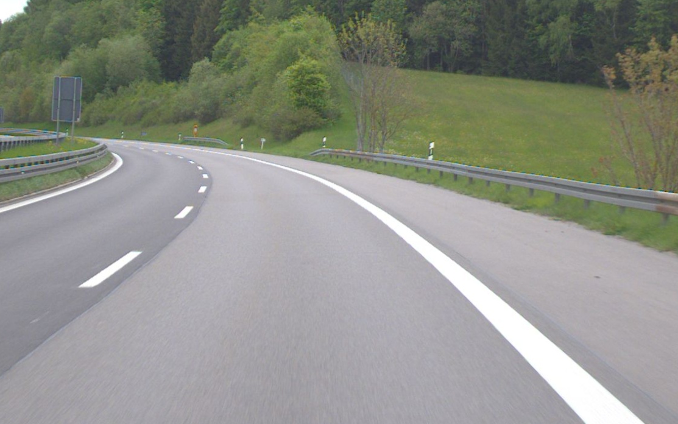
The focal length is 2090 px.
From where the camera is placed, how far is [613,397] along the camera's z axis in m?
11.9

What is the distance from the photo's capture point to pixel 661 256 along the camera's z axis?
2559 centimetres

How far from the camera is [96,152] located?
7630cm

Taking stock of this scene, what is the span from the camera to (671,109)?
2560 inches

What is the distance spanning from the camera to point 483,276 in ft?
71.9

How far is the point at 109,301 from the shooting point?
60.5ft

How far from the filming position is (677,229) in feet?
97.0

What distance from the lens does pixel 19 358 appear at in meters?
13.9

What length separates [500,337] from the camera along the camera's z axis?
15.5 metres
